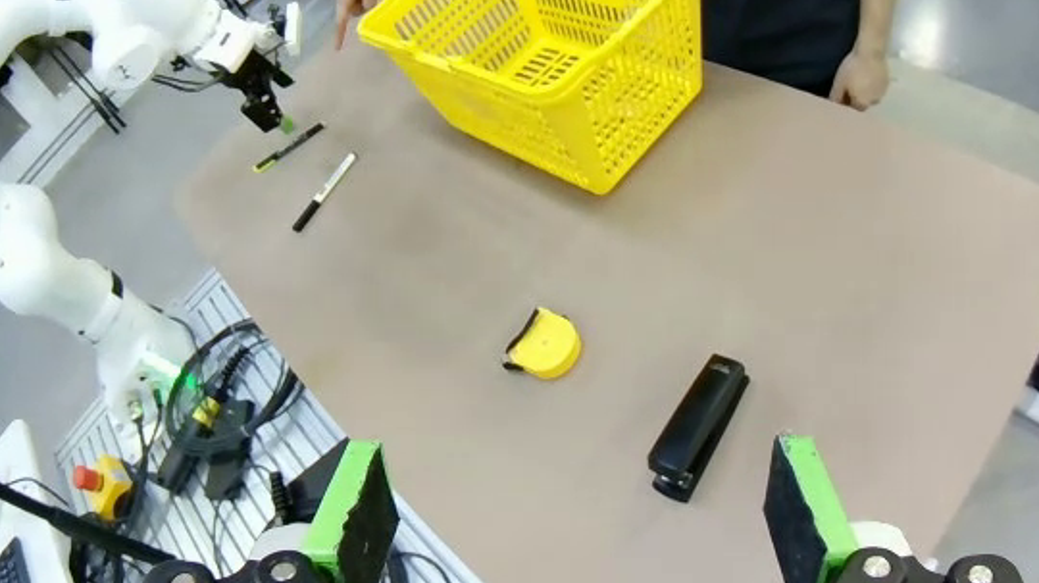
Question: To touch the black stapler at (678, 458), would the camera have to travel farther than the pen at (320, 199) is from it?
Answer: no

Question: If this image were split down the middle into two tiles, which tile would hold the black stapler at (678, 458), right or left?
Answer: right

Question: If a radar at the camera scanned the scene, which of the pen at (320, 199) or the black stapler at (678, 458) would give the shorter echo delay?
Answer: the black stapler

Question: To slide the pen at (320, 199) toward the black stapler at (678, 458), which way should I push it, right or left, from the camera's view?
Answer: right

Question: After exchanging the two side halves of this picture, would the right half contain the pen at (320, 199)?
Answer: yes

